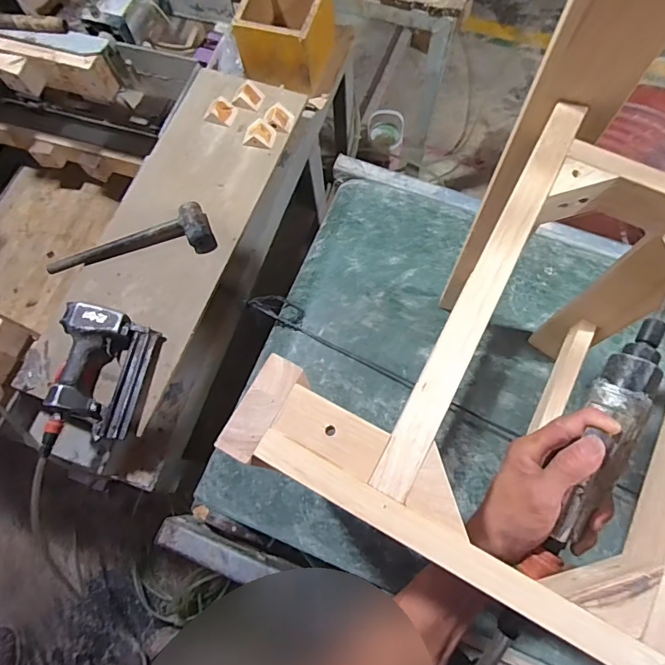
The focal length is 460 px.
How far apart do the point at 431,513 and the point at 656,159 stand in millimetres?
1378

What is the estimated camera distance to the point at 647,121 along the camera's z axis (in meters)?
1.220

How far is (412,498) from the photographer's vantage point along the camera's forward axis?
31.7cm

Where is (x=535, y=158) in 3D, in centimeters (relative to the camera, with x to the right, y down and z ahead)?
(18.5, -15.9, 41.4)

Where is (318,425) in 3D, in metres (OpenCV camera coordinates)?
(-0.010, 0.069, 0.337)

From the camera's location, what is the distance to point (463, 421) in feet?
2.926

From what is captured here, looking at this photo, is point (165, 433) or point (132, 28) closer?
point (165, 433)

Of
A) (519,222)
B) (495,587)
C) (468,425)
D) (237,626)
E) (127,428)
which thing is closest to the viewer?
(495,587)

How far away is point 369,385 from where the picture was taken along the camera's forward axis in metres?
0.909

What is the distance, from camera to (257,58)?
3.549ft

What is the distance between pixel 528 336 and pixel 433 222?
0.320m

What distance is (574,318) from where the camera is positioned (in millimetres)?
752

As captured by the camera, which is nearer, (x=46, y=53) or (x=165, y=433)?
(x=165, y=433)

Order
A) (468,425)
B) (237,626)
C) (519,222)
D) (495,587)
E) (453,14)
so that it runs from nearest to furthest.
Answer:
(495,587)
(519,222)
(468,425)
(453,14)
(237,626)

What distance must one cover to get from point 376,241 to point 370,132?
35.95 inches

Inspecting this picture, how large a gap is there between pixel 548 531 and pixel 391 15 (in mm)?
1239

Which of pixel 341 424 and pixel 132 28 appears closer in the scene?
pixel 341 424

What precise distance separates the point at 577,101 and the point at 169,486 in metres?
0.890

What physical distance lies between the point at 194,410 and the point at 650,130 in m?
1.370

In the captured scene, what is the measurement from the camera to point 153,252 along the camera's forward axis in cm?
91.9

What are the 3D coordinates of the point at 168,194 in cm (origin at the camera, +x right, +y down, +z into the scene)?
(-35.7, -30.0, 100.2)

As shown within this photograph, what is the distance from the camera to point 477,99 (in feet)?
6.210

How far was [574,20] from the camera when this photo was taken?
0.375 m
